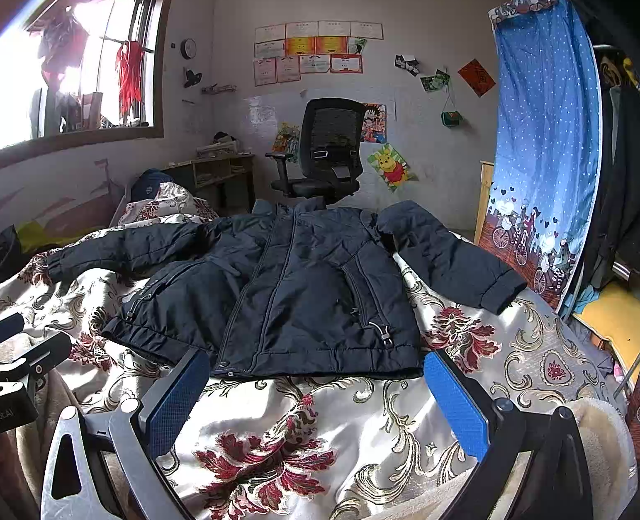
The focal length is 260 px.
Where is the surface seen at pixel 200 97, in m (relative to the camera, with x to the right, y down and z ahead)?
(-0.996, -1.402, 1.659)

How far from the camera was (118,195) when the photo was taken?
0.96 meters

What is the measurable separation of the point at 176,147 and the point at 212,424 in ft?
5.98

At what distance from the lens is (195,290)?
1.246 feet

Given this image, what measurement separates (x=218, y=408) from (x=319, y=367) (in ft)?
0.44

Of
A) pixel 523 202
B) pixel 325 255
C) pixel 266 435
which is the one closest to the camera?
pixel 266 435

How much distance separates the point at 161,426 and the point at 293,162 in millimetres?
2256

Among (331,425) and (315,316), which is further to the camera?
(315,316)

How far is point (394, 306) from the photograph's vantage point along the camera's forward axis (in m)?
0.39

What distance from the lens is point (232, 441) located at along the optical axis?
202mm

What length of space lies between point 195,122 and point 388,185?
68.12 inches

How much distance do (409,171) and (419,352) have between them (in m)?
2.11

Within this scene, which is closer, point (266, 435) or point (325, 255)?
point (266, 435)

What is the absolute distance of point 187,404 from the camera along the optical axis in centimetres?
7.7

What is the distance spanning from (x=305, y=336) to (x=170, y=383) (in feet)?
0.90

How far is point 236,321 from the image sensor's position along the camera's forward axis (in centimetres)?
36.3

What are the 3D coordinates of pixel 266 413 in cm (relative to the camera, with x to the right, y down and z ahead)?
(-6.0, 17.2, 24.5)

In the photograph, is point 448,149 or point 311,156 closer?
point 311,156

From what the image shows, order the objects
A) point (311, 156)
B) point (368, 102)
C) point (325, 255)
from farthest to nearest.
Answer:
point (368, 102)
point (311, 156)
point (325, 255)

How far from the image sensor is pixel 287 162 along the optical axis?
6.942ft

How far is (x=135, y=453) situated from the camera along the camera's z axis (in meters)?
0.04

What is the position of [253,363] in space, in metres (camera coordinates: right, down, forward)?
(-0.087, 0.134, 0.303)

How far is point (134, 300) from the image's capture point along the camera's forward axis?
34.5 cm
